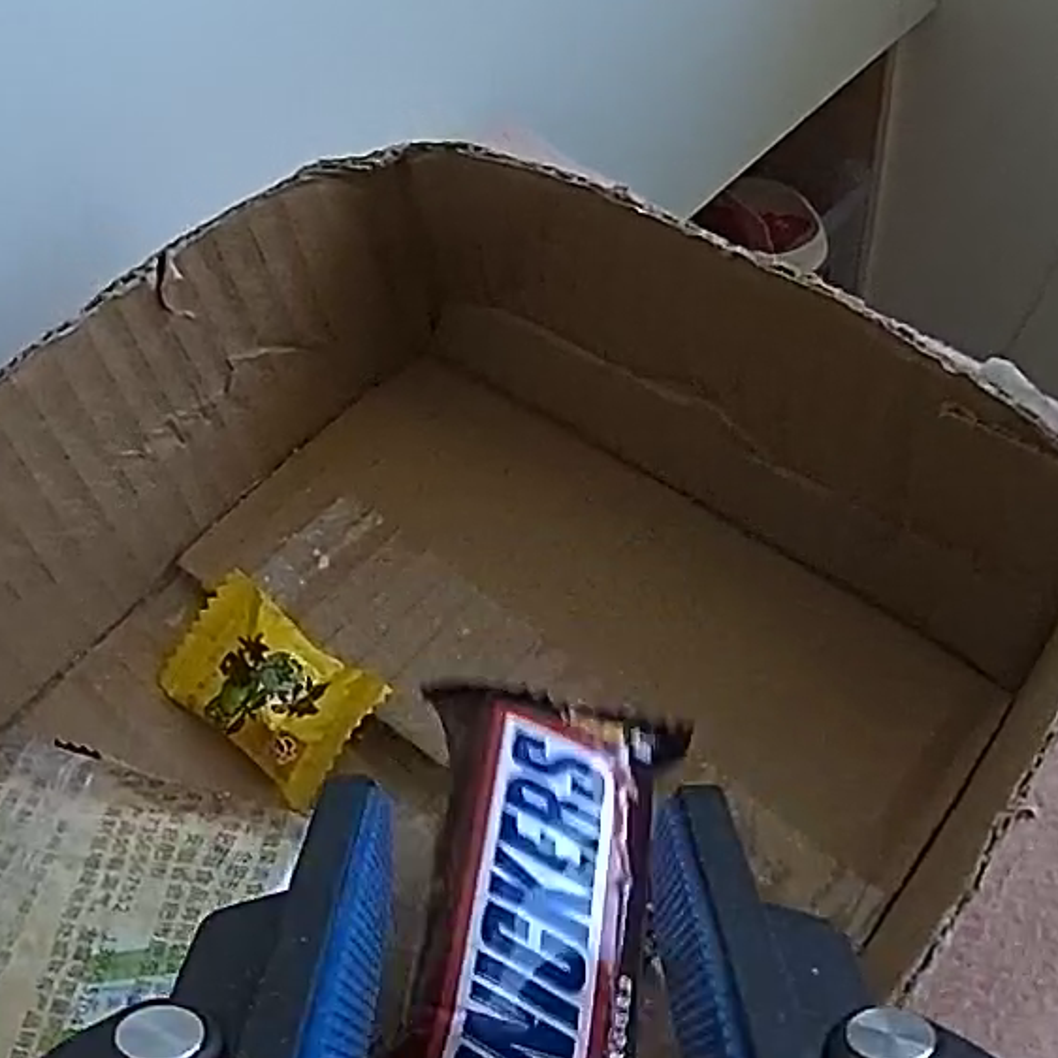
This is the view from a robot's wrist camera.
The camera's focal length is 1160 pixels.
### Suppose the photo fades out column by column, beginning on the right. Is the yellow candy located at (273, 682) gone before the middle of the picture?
No

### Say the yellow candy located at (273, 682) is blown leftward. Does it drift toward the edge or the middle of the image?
The edge

